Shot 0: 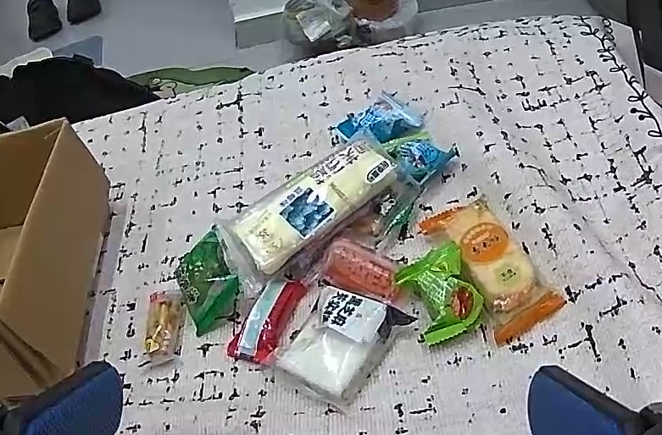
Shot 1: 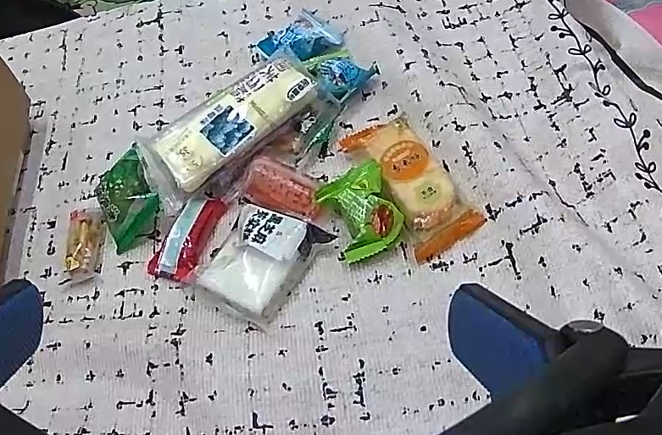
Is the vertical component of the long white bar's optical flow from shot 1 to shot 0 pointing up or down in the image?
down
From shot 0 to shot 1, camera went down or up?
down
